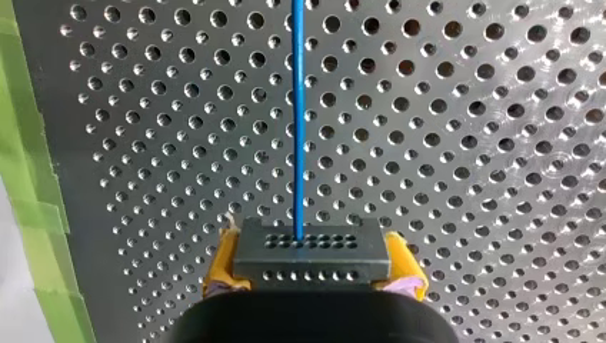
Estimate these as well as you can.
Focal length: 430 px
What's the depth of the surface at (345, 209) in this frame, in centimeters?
28.0
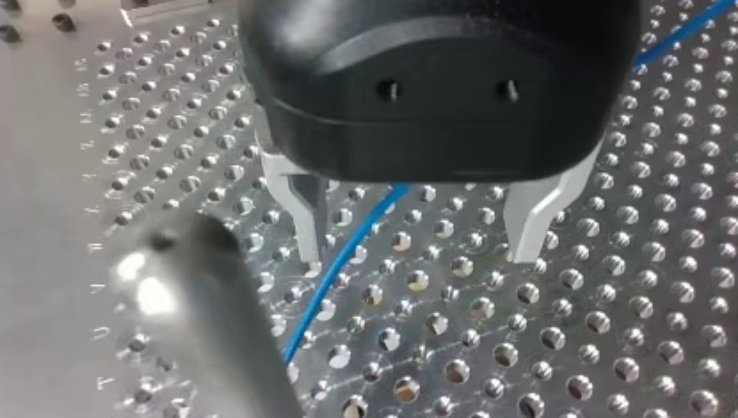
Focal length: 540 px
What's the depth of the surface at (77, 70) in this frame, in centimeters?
29.2
